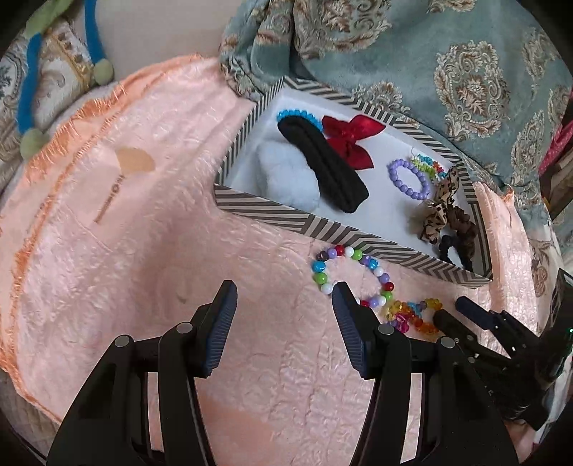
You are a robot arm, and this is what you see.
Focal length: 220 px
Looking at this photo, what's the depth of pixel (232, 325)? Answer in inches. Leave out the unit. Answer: 5.6
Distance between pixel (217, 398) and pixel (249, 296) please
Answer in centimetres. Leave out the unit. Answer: 8.0
